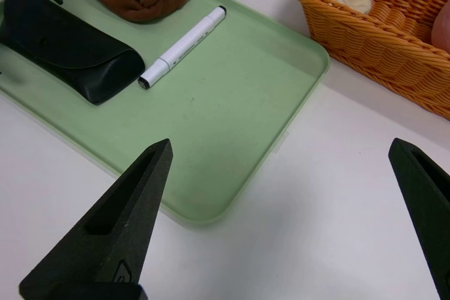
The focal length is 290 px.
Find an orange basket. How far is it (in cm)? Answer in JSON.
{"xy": [377, 41], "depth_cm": 28.0}
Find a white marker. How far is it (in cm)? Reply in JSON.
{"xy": [195, 35], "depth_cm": 34.0}
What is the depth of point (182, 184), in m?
0.28
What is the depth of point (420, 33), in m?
0.38
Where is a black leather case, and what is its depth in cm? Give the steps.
Position in the image: (87, 58)
Edges: (50, 72), (83, 21)
Span in pixels = √((83 − 50)² + (72 − 21)²) = 61 px
True span ≈ 6.6 cm
Depth = focal length × true span ÷ span in pixels = 290 × 6.6 ÷ 61 = 31.4 cm
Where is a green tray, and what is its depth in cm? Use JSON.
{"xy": [222, 106], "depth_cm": 32.0}
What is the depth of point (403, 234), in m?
0.28
